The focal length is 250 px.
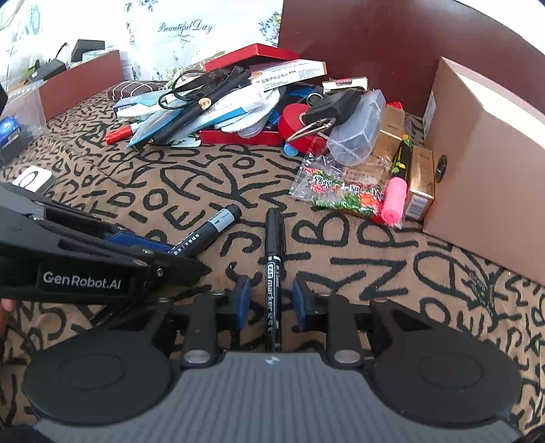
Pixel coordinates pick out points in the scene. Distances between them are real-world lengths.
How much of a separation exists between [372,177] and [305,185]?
65 mm

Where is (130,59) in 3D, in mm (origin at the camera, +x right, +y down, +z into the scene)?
(-421, -478, 538)

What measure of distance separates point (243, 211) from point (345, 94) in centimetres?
17.0

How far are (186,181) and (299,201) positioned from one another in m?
0.11

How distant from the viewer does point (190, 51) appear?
18.00 inches

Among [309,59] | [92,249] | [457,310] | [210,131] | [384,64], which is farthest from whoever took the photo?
[309,59]

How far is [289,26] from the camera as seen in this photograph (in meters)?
0.35

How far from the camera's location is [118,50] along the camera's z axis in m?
0.50

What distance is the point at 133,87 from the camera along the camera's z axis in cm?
38.5

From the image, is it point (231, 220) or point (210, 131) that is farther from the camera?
point (210, 131)

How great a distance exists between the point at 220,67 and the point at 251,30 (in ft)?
0.48

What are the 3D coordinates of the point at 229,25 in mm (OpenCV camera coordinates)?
(-88, -387, 381)

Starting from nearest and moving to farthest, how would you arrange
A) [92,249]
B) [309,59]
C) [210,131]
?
[92,249], [210,131], [309,59]

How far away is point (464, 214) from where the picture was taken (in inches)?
6.29

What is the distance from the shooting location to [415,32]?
0.849ft

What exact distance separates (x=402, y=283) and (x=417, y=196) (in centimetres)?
7.6

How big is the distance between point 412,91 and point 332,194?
0.28m

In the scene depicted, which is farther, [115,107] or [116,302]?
[115,107]

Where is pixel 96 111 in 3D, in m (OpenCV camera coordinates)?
(-0.374, -0.233, 0.397)

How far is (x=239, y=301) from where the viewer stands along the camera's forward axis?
99 mm

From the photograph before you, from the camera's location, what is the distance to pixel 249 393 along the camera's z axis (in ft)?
0.15

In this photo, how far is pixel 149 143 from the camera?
0.29 m

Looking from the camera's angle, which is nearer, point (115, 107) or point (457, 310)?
point (457, 310)
